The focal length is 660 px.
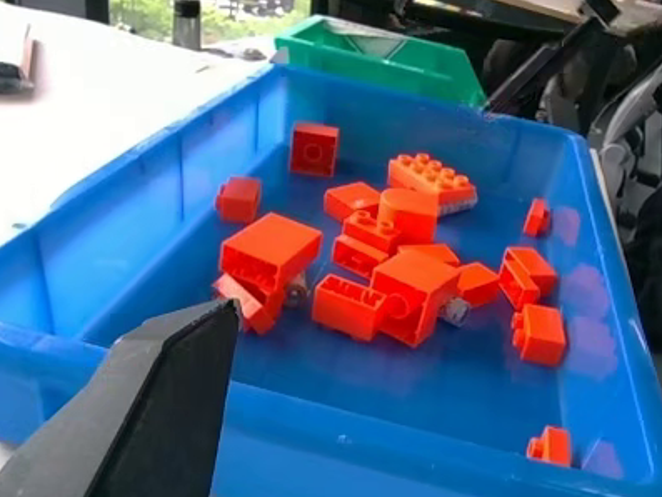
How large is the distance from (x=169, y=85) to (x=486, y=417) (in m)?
0.457

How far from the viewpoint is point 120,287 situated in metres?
0.301

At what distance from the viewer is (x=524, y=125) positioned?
47.4 cm

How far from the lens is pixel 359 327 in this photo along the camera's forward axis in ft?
0.974

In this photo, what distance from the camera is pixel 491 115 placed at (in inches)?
18.88

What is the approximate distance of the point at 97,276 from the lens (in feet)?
0.926

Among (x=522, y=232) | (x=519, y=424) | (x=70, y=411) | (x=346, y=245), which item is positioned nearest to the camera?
(x=70, y=411)

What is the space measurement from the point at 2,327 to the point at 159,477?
143 mm

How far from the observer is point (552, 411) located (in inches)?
10.90

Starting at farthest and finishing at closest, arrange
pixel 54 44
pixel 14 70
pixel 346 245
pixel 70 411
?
pixel 54 44 → pixel 14 70 → pixel 346 245 → pixel 70 411

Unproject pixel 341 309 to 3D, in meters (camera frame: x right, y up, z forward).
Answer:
(0.005, -0.028, 0.297)

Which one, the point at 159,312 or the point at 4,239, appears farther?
the point at 159,312

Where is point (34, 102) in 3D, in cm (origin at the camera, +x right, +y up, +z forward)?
(-23.0, 11.3, 55.0)

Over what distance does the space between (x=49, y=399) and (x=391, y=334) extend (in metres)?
0.155

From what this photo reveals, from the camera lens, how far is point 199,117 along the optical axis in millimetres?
371

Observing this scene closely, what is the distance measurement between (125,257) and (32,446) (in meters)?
0.245

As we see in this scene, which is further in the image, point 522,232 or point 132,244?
point 522,232

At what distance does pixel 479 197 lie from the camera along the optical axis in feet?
1.576

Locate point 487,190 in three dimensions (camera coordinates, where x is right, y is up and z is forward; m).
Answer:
(0.118, 0.043, 0.491)

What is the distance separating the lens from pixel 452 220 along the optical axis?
44.1 cm

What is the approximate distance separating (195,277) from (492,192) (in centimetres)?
25.1

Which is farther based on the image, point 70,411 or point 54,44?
point 54,44

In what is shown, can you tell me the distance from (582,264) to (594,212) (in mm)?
37
